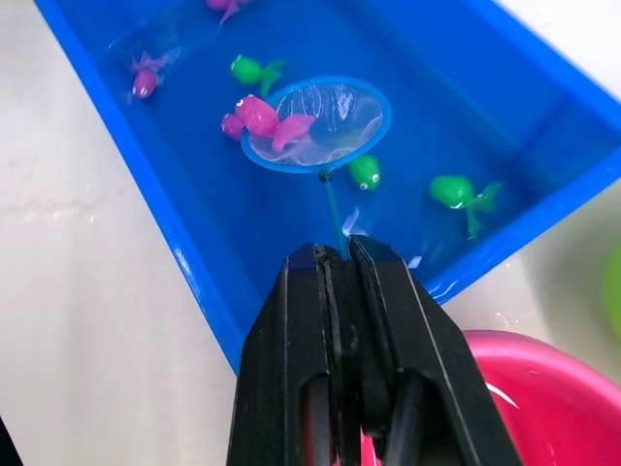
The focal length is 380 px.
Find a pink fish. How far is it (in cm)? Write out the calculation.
Pixel: (294, 128)
Edge pixels: (273, 139), (314, 119)
Span in pixels = √((314 - 273)² + (139 - 119)²) = 46 px
Actual span ≈ 2.3 cm
Depth = focal length · actual span / span in pixels = 380 · 2.3 / 46 = 19.0 cm
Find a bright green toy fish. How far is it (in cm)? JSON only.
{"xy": [453, 191], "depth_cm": 19.8}
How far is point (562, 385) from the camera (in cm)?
13.5
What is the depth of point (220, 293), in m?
0.151
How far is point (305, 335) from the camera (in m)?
0.061
